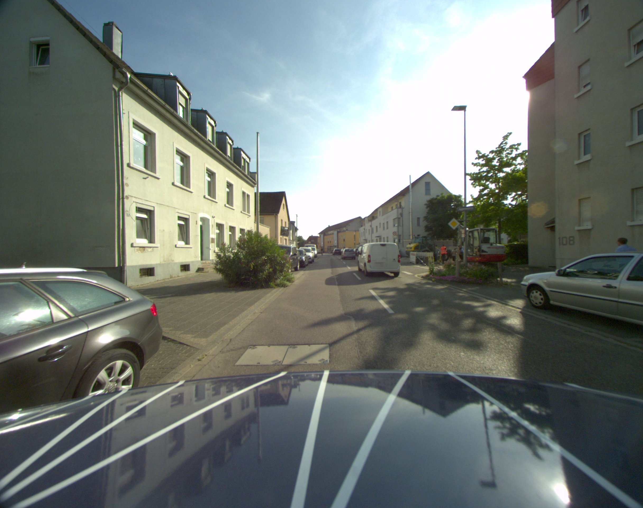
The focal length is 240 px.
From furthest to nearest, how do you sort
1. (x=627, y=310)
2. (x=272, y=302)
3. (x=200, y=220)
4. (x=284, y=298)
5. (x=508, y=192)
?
(x=508, y=192), (x=200, y=220), (x=284, y=298), (x=272, y=302), (x=627, y=310)

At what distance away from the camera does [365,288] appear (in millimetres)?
10395

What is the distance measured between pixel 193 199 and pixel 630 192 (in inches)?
729

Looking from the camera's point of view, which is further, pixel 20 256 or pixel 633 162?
pixel 20 256

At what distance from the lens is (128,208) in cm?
923

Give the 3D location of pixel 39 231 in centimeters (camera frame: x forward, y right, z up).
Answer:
(868, -986, 77)

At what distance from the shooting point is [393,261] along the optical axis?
11.5 meters

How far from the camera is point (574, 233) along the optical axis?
990 cm

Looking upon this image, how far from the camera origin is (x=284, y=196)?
36.1m

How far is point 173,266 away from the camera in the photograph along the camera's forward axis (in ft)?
38.5

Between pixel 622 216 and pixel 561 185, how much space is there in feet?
9.22

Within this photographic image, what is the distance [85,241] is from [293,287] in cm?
747

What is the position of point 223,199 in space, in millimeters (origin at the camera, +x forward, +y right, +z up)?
(16915, -6841, 3802)

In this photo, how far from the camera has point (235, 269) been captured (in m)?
9.24

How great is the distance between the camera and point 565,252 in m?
10.4

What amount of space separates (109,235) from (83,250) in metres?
1.06

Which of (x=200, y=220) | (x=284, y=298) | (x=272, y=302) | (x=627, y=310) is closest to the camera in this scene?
(x=627, y=310)

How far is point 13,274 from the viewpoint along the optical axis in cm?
882

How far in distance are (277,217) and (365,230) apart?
115 feet

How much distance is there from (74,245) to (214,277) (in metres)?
5.28

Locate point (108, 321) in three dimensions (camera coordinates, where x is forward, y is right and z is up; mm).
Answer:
(2400, -2069, -653)

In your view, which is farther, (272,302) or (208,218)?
(208,218)
